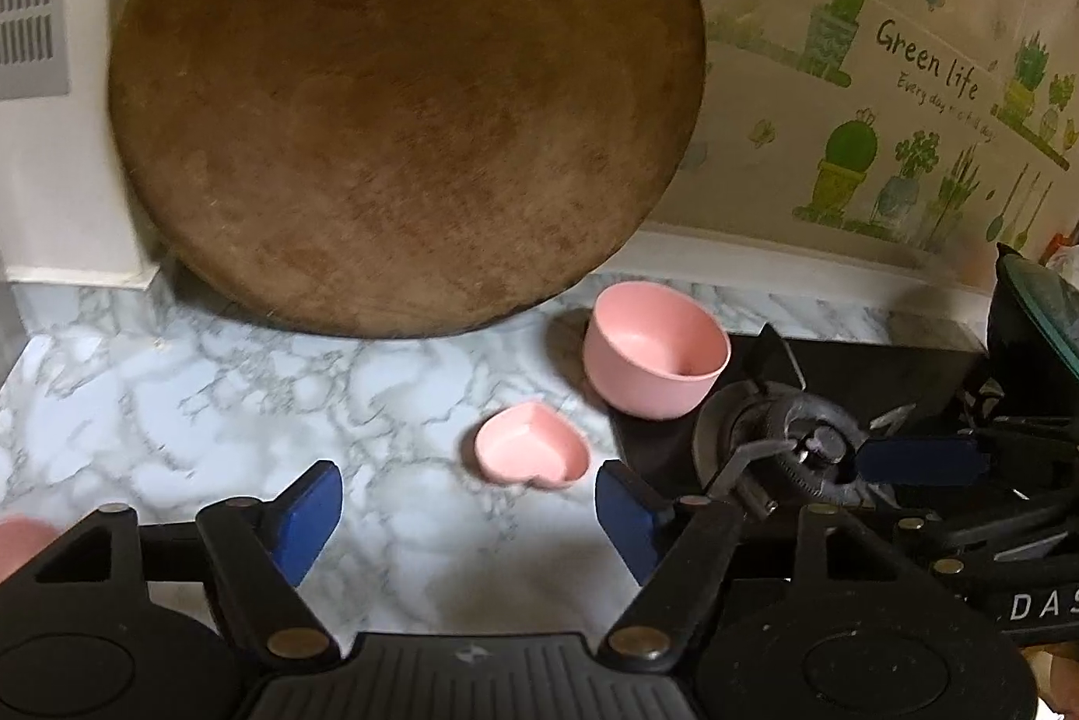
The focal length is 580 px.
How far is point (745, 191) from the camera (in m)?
0.544
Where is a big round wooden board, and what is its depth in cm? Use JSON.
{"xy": [406, 77], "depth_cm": 31.2}
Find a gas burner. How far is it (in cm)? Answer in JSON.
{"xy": [787, 444], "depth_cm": 35.3}
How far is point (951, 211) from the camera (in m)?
0.568
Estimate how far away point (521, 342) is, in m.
0.484
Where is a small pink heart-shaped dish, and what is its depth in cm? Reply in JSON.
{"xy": [533, 444], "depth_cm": 40.0}
